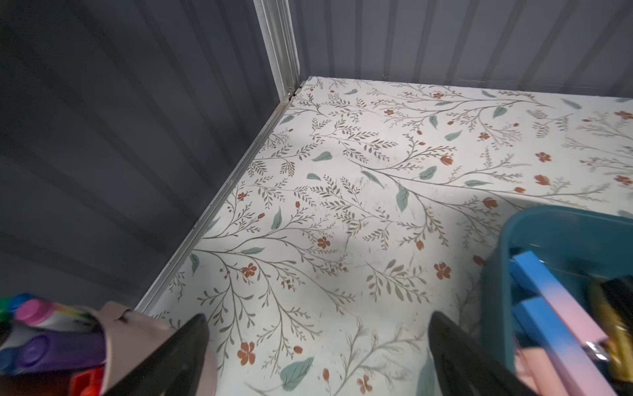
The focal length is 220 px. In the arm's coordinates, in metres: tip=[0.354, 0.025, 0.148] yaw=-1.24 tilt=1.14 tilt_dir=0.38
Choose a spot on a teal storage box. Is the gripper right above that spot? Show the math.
Teal storage box: at (572, 248)
Where the gripper would land: (333, 355)
Offset right in the picture ≈ 0.223 m
Offset up in the picture ≈ 0.070 m
Picture right, in the arm's axes = (cos(yaw), sin(yaw)) = (cos(-1.24), sin(-1.24)) = (0.325, -0.946)
Picture up, in the arm's axes = (-sin(yaw), cos(yaw)) = (0.946, 0.325)
Move = offset right × picture right + offset up × picture up = 0.223 × (0.325, -0.946) + 0.070 × (0.946, 0.325) = (0.139, -0.188) m
Goal = tip + move = (0.354, 0.025) + (0.139, -0.188) = (0.493, -0.163) m
Distance to move = √(0.139² + (-0.188)²) = 0.234 m
Lined up (within 0.02 m)? 0.234 ≥ 0.02, so no
